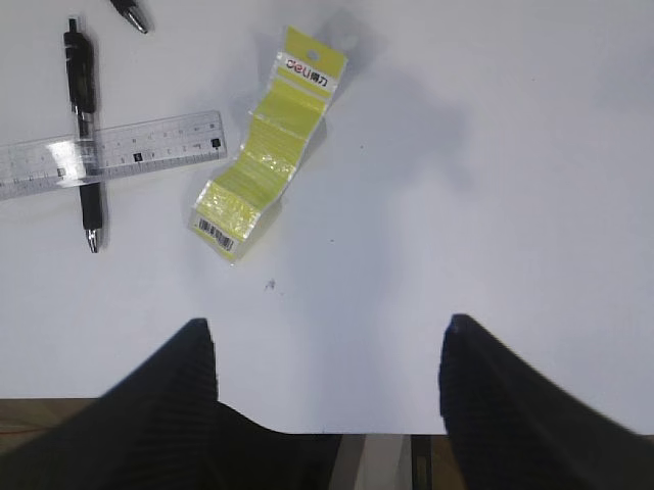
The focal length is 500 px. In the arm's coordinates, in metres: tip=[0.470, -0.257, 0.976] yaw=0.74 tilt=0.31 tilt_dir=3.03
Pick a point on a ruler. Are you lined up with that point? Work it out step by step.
Ruler: pixel (42, 165)
Where the gripper would land: (382, 208)
Gap right in the image: about -0.227 m
Gap up in the image: about 0.023 m
Image right, in the arm's axes = (cos(yaw), sin(yaw)) = (cos(0.74), sin(0.74)) = (0.738, 0.674)
Image up, in the arm's axes = (-sin(yaw), cos(yaw)) = (-0.674, 0.738)
Move = gap right * image right + gap up * image up = -0.227 * (0.738, 0.674) + 0.023 * (-0.674, 0.738) = (-0.183, -0.136) m
New position = tip + move = (0.470, -0.257) + (-0.183, -0.136) = (0.287, -0.393) m
Distance to move = sqrt((-0.183)^2 + (-0.136)^2) = 0.228 m
Lined up (within 0.02 m)? 0.228 >= 0.02, so no
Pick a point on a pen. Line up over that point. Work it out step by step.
Pen: pixel (78, 46)
Where the gripper would land: (382, 208)
Gap right in the image: about -0.191 m
Gap up in the image: about 0.097 m
Image right, in the arm's axes = (cos(yaw), sin(yaw)) = (cos(0.74), sin(0.74)) = (0.738, 0.674)
Image up, in the arm's axes = (-sin(yaw), cos(yaw)) = (-0.674, 0.738)
Move = gap right * image right + gap up * image up = -0.191 * (0.738, 0.674) + 0.097 * (-0.674, 0.738) = (-0.206, -0.057) m
New position = tip + move = (0.470, -0.257) + (-0.206, -0.057) = (0.264, -0.314) m
Distance to move = sqrt((-0.206)^2 + (-0.057)^2) = 0.214 m
Lined up to begin with (within 0.02 m)? 0.214 >= 0.02, so no
